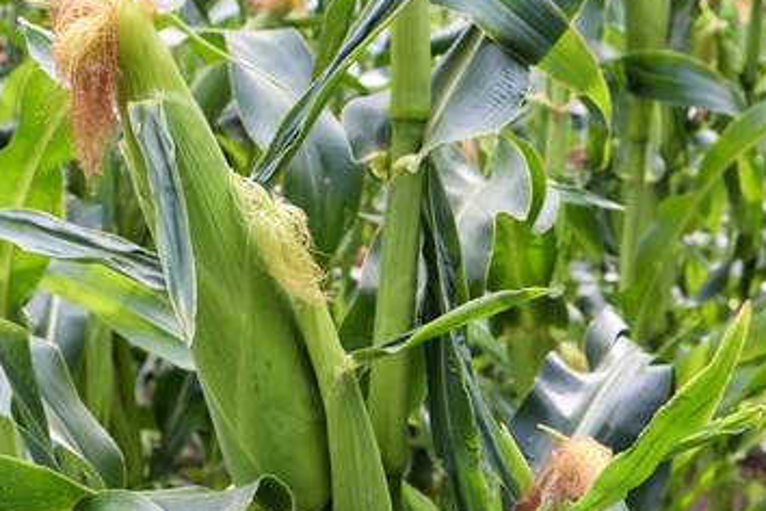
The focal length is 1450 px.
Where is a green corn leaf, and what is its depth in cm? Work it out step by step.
Location: (24, 187)
Endpoints: (1, 310), (46, 79)
Apparent size = sqrt((46 - 1)^2 + (310 - 79)^2) = 235 px
Real size: about 14.0 cm
Depth = focal length * real size / apparent size = 1450 * 14.0 / 235 = 86.4 cm
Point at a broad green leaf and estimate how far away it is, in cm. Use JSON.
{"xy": [453, 395], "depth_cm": 77.2}
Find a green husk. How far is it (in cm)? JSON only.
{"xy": [228, 289], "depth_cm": 69.4}
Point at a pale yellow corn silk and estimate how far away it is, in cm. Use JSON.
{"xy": [89, 63], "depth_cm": 67.0}
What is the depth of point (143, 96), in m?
0.671
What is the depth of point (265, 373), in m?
0.701
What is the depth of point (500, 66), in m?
0.744
